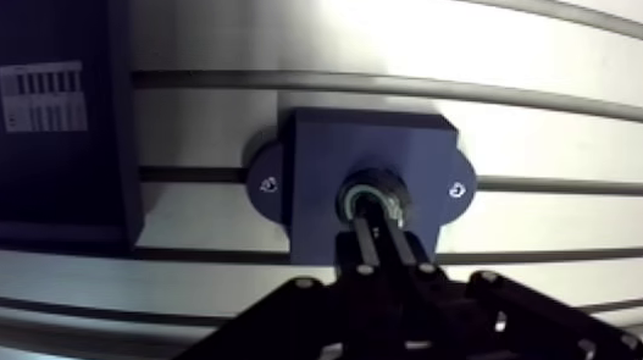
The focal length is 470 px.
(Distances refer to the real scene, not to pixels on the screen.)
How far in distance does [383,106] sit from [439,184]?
0.152 ft

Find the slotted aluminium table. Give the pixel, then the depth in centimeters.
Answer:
[533, 67], 22.1 centimeters

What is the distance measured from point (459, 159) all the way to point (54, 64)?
0.21m

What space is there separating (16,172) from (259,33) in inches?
5.92

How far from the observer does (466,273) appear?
0.894 feet

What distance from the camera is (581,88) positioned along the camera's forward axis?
22.8 cm

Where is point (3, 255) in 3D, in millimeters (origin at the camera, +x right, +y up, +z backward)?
(-202, -47, -246)

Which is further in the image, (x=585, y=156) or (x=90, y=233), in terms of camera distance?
(x=585, y=156)

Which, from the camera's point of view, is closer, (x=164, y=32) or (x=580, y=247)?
(x=164, y=32)

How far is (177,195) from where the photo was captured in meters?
0.24

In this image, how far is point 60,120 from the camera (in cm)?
20.6

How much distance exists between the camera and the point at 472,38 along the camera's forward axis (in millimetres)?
214

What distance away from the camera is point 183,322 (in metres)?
0.28

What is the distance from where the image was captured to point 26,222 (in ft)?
0.68

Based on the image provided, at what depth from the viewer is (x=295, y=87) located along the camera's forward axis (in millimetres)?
221

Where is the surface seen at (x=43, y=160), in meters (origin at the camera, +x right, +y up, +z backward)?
(-0.145, 0.011, -0.214)

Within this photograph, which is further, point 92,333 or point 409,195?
point 92,333

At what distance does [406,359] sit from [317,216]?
129 mm
